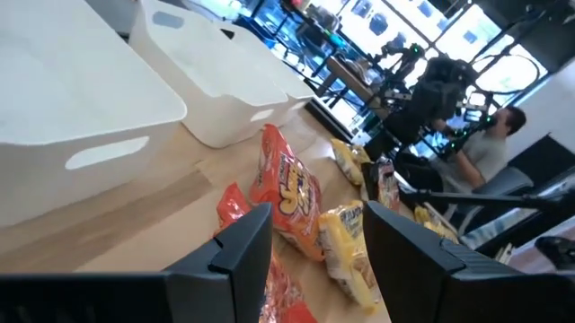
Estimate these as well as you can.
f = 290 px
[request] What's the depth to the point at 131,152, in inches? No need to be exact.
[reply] 8 in
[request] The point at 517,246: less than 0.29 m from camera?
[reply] No
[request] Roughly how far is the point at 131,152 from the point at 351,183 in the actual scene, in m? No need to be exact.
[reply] 0.46 m
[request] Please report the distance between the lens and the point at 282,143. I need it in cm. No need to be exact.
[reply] 35 cm
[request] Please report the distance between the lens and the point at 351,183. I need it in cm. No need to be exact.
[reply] 60 cm
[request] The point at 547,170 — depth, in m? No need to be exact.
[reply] 3.60 m
